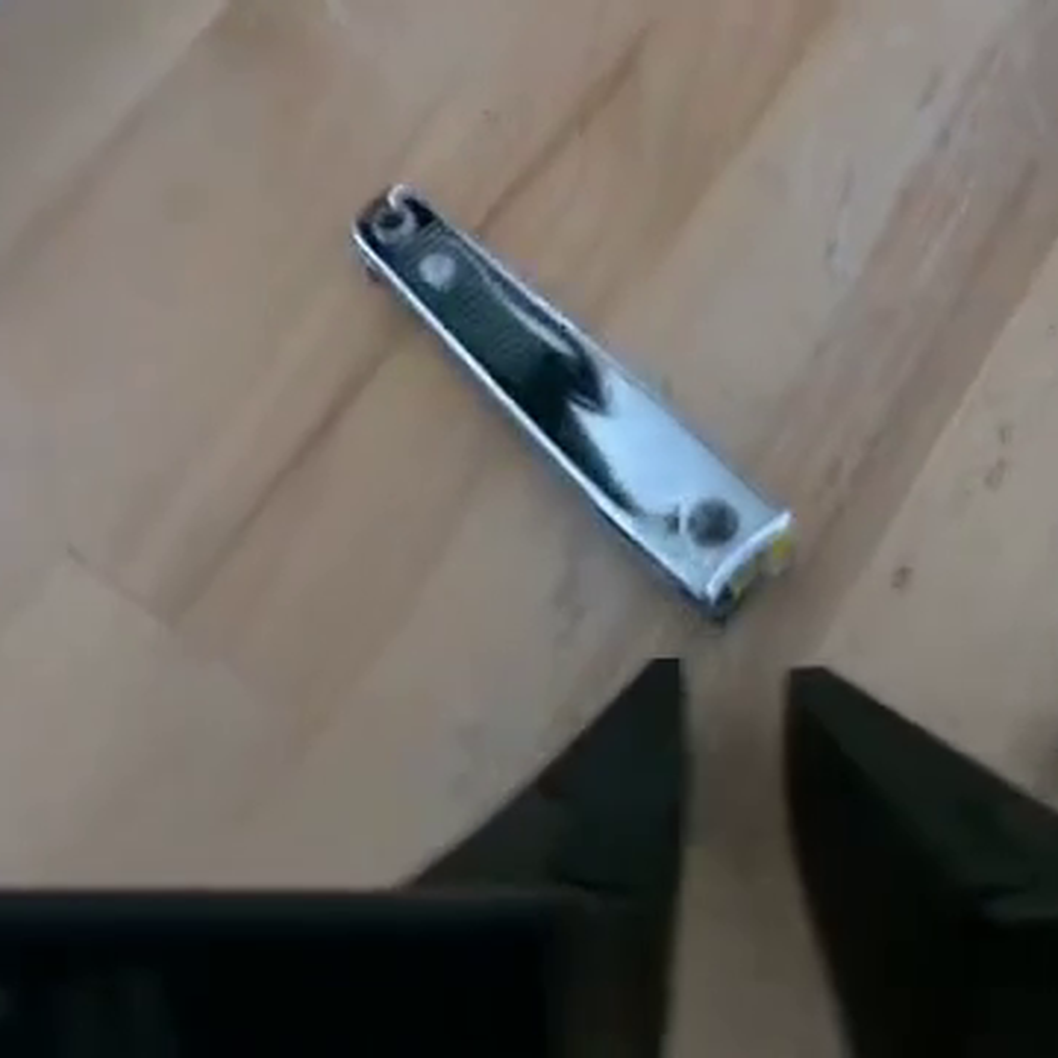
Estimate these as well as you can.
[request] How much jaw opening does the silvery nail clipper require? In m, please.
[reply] ~0.015 metres
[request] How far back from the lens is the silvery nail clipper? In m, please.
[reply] ~0.124 metres
